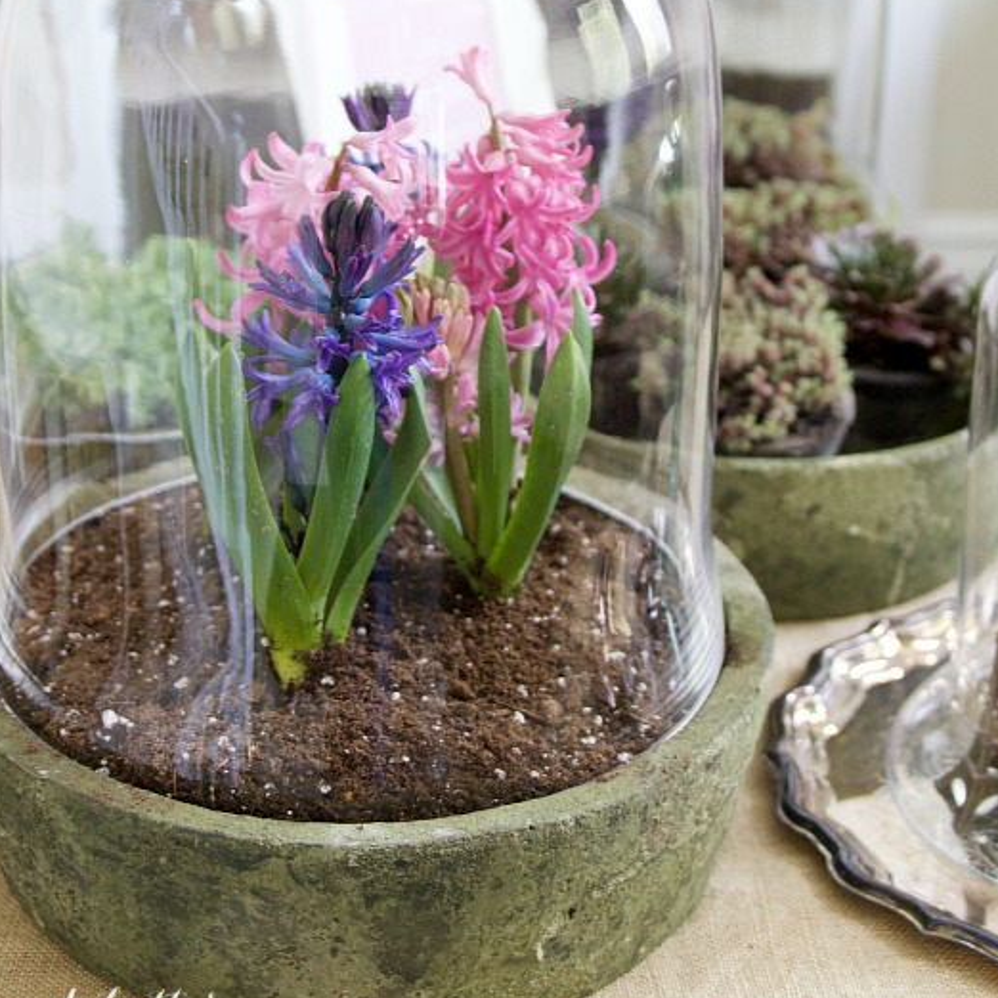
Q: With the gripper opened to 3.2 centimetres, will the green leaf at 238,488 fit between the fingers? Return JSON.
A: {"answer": true}
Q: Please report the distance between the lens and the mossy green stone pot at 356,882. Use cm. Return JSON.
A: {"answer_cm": 77.6}
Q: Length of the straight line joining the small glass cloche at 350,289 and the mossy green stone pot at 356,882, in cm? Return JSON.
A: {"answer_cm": 18.2}
